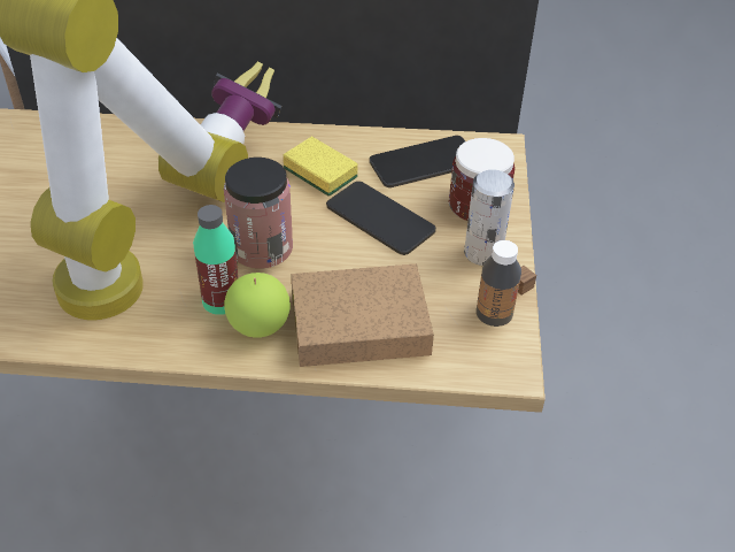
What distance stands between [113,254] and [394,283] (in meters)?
0.361

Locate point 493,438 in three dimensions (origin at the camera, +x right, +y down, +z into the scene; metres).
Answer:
(0.273, 0.354, 2.066)

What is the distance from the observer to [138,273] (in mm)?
1239

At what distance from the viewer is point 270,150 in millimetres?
1478

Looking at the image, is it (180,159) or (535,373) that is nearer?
(535,373)

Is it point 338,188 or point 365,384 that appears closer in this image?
point 365,384

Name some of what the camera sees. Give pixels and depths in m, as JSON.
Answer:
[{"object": "bottle", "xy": [214, 259], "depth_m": 1.161}, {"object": "phone", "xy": [381, 217], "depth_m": 1.360}, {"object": "jar", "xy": [258, 212], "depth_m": 1.213}]

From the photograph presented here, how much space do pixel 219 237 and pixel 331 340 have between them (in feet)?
0.613

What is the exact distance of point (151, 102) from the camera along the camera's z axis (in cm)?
114.0

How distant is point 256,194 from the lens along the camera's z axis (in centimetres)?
119.9

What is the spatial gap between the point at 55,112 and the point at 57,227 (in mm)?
161

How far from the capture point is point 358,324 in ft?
3.846

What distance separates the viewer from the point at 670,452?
205.2cm

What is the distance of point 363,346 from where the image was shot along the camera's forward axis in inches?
45.79

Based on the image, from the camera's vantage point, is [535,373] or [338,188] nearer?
[535,373]

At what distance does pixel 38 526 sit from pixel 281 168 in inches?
42.38

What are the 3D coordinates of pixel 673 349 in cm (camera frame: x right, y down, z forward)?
(72.0, 17.2, 225.6)

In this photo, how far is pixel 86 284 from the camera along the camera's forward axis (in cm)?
120.4
